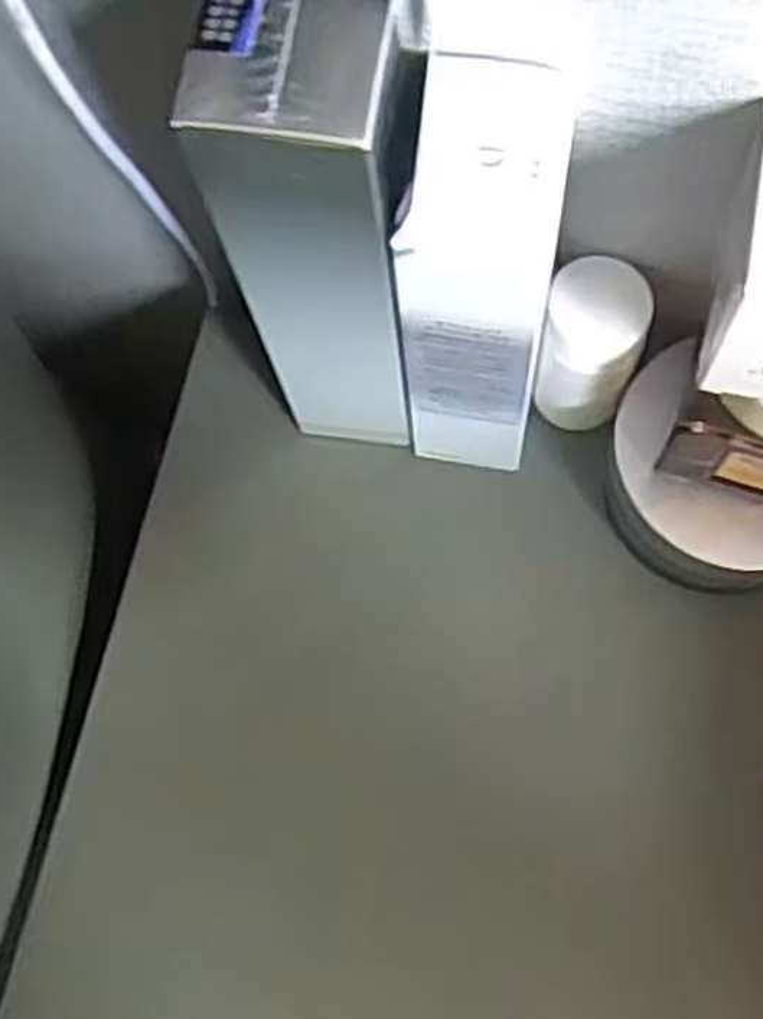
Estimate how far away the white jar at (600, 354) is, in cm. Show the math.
Opposite edges: (609, 256), (578, 432)
Real size: about 6.8 cm
Size in pixels = sqrt((609 - 578)^2 + (432 - 256)^2) = 179 px
Focal length: about 1050 px
Depth = focal length * real size / size in pixels = 1050 * 6.8 / 179 = 39.9 cm
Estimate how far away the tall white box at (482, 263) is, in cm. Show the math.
Opposite edges: (501, 59), (439, 462)
Real size: about 13.5 cm
Size in pixels = sqrt((501 - 439)^2 + (462 - 59)^2) = 408 px
Depth = focal length * real size / size in pixels = 1050 * 13.5 / 408 = 34.7 cm
